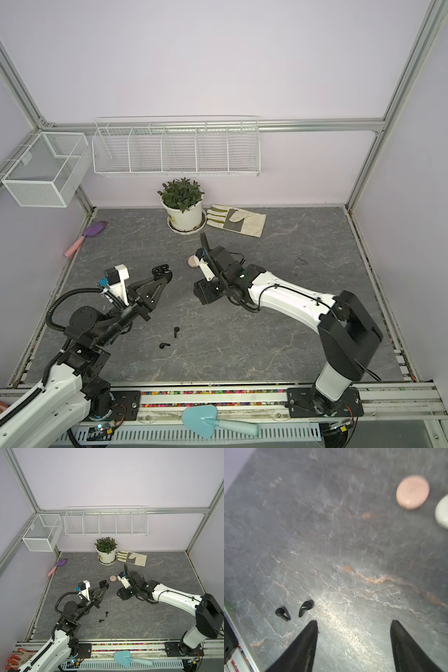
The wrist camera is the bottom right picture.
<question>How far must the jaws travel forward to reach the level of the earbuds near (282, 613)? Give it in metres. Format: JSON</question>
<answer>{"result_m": 0.109}</answer>
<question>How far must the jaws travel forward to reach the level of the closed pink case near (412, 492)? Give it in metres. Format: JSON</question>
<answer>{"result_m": 0.158}</answer>
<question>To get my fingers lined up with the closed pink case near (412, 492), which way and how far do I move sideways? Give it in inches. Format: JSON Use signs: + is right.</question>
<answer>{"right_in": 3.8}</answer>
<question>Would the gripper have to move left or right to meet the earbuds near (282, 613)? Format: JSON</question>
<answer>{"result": "left"}</answer>
